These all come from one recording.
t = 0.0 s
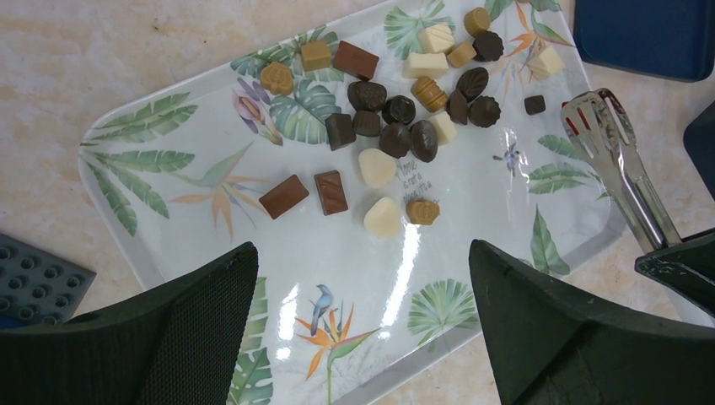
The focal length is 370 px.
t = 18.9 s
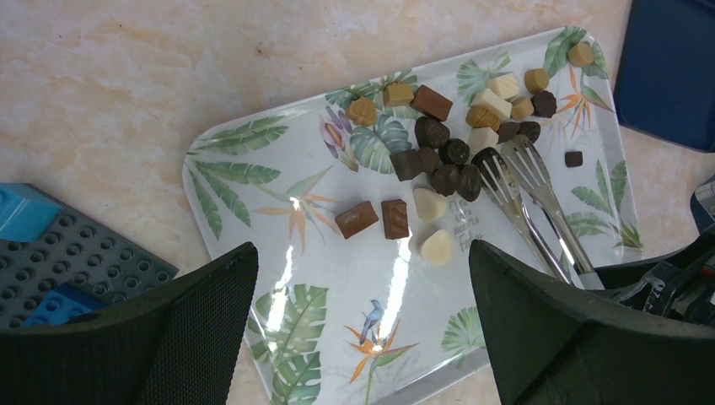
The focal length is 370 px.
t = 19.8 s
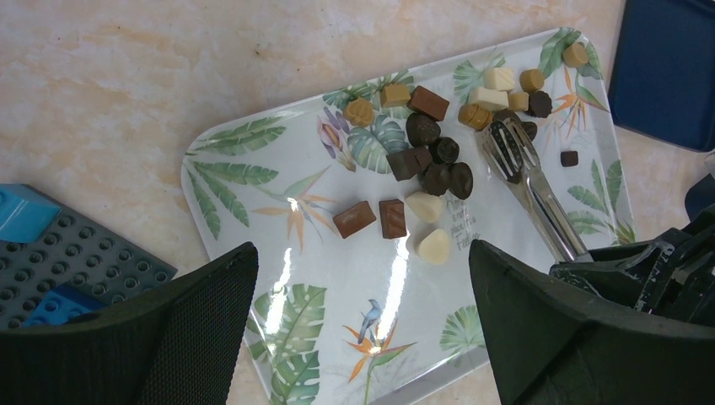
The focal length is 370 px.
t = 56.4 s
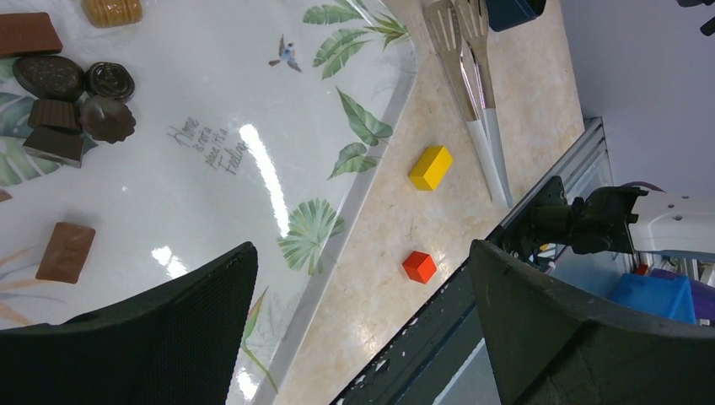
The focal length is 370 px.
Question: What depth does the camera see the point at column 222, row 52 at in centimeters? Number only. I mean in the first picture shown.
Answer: 30

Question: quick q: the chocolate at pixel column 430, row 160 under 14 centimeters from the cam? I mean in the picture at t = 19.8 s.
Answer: no

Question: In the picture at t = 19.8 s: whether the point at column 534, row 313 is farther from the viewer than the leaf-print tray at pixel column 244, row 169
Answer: no

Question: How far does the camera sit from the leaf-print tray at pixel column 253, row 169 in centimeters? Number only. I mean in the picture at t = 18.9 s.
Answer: 31

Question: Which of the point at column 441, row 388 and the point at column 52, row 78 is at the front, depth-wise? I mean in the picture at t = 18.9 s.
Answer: point at column 52, row 78

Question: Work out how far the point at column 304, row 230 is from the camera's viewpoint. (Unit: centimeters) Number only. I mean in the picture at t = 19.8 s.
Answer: 33

